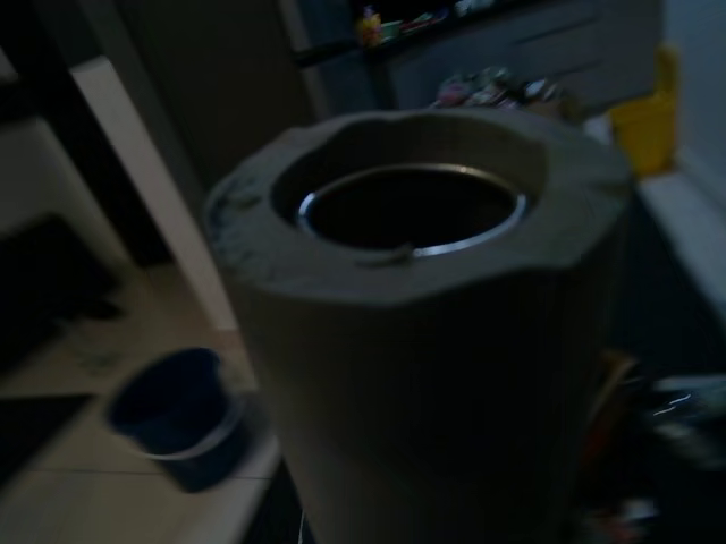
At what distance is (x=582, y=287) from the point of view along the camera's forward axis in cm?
6.1

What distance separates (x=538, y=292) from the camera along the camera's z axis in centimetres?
6.1

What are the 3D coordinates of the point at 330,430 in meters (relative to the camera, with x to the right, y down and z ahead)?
(-0.005, 0.025, 0.071)

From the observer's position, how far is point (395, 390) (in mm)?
68

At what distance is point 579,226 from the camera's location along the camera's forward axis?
6.2 centimetres

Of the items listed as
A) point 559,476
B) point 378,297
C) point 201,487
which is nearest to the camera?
point 378,297

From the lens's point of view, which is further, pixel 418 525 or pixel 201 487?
pixel 201 487

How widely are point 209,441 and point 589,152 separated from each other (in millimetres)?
1193

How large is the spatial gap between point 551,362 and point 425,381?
0.059ft

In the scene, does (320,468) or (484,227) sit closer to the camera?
(320,468)

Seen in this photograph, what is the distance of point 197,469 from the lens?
1.115 meters

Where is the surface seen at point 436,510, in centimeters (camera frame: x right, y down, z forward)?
(1.1, 3.7, 7.1)

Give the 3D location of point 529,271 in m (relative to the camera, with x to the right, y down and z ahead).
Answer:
(0.020, 0.000, 0.057)

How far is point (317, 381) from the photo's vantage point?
0.226 ft

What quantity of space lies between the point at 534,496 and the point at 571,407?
0.64 inches

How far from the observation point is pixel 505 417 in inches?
2.51

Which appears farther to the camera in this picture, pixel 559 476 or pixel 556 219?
pixel 559 476

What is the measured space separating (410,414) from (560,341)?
24 mm

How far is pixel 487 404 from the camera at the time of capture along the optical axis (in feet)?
0.209

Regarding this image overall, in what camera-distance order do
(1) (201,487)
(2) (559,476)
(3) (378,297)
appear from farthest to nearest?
(1) (201,487)
(2) (559,476)
(3) (378,297)

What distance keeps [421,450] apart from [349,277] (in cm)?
3.4

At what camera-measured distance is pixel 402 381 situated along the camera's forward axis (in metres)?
0.067

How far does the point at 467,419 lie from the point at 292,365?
27 millimetres
